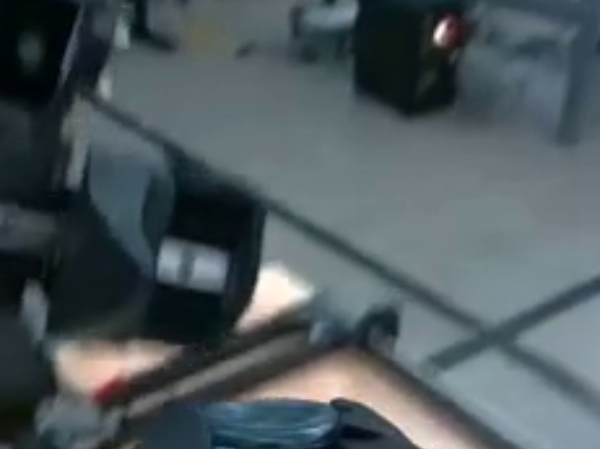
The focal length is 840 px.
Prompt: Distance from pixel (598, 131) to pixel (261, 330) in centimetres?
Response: 307 cm

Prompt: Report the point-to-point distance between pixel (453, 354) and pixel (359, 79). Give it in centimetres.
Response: 198 cm

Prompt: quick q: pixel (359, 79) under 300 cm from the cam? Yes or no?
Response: no

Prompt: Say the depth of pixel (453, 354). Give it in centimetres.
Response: 232 cm

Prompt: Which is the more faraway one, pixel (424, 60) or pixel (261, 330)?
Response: pixel (424, 60)

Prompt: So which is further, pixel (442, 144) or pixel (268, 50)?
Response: pixel (268, 50)

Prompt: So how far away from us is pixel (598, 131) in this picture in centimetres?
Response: 368 cm

